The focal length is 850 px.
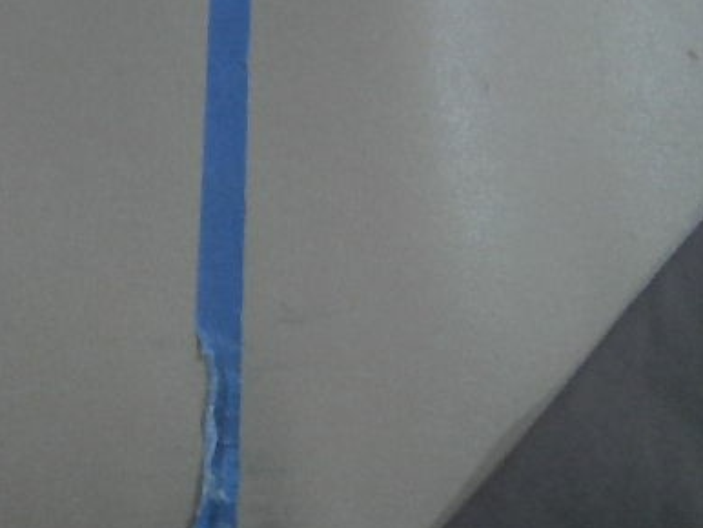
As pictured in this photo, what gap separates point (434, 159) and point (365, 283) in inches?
1.45

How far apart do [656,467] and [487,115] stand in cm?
9.1

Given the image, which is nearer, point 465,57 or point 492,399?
point 492,399

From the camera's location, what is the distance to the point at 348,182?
0.653 feet

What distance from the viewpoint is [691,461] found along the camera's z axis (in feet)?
0.629

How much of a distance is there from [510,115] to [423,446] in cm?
8.6

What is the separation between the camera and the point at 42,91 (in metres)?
0.191

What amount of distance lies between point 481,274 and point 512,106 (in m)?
0.046

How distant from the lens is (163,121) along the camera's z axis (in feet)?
0.639

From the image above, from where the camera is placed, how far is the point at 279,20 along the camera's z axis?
21.1cm

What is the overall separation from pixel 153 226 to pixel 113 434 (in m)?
0.047

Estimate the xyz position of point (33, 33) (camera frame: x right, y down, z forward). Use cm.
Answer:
(-7.4, -5.4, 19.6)

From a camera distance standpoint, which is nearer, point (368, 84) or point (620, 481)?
point (620, 481)

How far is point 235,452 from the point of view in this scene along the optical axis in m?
0.171

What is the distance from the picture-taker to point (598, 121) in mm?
220

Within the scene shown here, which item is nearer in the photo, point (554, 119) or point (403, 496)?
point (403, 496)

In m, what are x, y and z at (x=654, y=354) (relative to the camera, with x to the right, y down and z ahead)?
(0.069, 0.021, 0.200)

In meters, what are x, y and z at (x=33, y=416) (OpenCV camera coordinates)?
(-0.064, 0.031, 0.165)

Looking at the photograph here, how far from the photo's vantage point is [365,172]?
0.659 feet

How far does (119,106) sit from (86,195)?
2.4 centimetres

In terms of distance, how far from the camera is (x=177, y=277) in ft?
0.597
